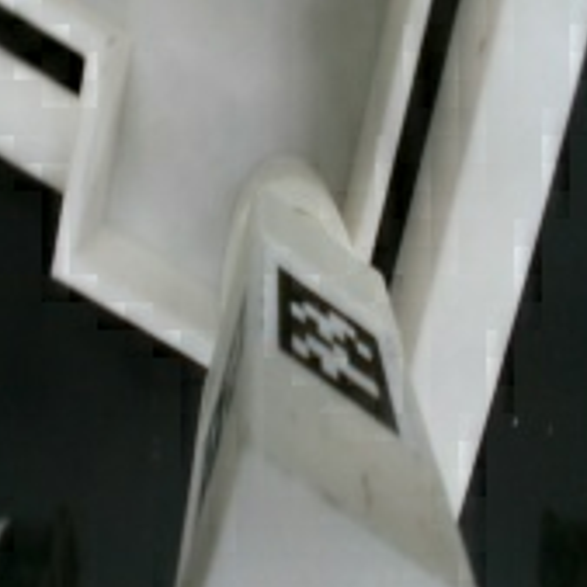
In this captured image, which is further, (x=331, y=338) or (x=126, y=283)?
(x=126, y=283)

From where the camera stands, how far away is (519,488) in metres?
0.17

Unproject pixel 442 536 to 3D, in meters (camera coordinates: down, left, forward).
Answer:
(0.018, -0.019, 0.073)

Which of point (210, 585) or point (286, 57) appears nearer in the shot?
point (210, 585)

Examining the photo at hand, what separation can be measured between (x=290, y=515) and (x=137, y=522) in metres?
0.12

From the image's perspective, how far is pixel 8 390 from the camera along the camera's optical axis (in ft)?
0.53

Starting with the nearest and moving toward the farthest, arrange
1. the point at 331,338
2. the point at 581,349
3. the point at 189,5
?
the point at 331,338
the point at 189,5
the point at 581,349

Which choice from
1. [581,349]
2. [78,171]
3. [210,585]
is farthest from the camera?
[581,349]

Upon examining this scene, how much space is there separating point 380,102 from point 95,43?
68 mm

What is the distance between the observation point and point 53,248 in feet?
0.51

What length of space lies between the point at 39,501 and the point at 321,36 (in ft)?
0.38

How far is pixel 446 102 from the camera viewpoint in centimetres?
14.3

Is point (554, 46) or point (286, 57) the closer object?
point (554, 46)

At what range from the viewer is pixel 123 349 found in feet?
0.53

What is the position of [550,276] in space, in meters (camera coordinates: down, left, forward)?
(-0.003, -0.075, 0.165)

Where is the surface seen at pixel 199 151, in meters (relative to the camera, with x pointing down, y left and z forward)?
(-0.022, 0.026, 0.152)

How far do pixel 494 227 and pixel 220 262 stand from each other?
0.07m

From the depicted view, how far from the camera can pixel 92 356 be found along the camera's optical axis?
0.525 feet

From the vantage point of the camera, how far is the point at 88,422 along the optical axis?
0.16 m

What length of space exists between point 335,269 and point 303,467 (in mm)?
51

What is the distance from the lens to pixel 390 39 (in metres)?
0.14

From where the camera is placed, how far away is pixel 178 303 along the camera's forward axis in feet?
0.47

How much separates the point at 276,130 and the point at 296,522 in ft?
0.32
